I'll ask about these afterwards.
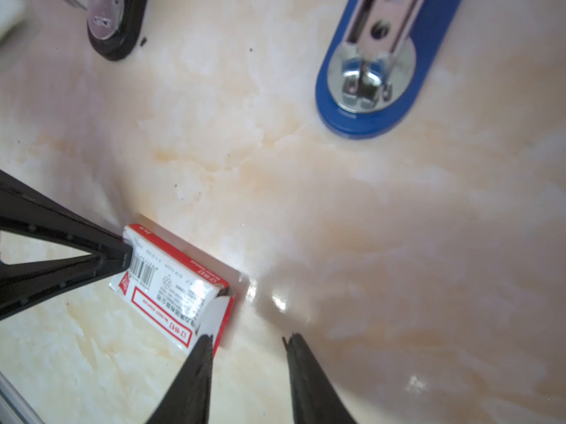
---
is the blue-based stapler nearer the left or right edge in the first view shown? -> right
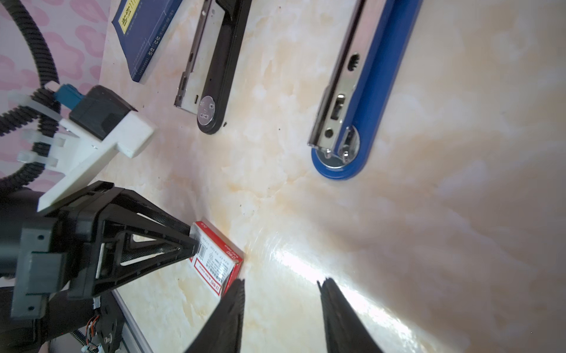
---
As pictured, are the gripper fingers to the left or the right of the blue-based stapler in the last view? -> left
